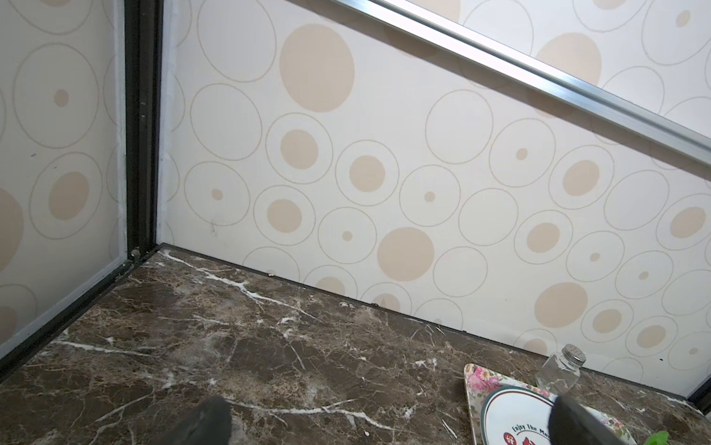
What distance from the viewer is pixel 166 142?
52.2 centimetres

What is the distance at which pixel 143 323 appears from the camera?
418 millimetres

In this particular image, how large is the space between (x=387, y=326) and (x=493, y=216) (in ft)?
0.839

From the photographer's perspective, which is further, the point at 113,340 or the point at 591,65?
the point at 591,65

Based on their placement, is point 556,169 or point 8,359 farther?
point 556,169

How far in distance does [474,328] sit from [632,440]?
0.288m

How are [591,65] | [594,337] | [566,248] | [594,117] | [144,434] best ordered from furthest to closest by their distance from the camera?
[594,337]
[566,248]
[594,117]
[591,65]
[144,434]

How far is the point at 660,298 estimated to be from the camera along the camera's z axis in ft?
1.860

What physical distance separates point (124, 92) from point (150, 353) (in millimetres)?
320

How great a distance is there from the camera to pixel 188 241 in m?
0.582

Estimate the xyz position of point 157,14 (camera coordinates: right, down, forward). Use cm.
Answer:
(-25.0, -24.9, 44.4)

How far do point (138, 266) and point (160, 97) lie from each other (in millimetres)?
235

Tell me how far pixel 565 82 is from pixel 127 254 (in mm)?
710

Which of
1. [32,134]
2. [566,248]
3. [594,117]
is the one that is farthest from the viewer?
[566,248]

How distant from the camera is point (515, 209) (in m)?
0.524

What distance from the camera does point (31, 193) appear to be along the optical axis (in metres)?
0.377

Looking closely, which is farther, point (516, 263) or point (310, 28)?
point (516, 263)

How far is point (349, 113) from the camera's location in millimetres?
486

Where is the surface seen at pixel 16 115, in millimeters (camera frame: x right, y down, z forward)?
(-319, -94, 340)

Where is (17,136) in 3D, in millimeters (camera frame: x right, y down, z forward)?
(-325, -77, 346)

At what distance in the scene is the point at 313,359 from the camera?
0.440 metres

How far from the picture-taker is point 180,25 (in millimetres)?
459

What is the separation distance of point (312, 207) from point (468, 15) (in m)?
0.348
